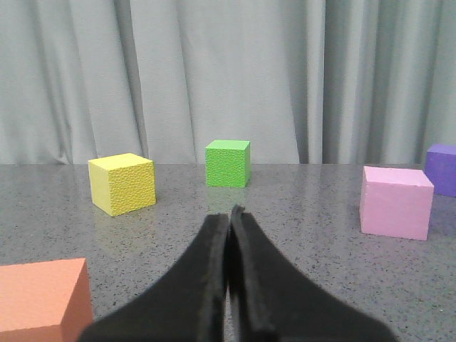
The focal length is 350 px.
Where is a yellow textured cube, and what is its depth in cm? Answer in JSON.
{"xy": [122, 182], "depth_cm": 42.7}
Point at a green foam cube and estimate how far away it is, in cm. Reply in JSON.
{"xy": [229, 163], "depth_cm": 51.8}
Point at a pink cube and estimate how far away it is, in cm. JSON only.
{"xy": [395, 201], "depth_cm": 36.2}
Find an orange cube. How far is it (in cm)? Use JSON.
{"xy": [43, 295], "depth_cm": 18.1}
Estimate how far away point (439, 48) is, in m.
0.63
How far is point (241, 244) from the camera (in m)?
0.10
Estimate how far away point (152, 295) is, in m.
0.07
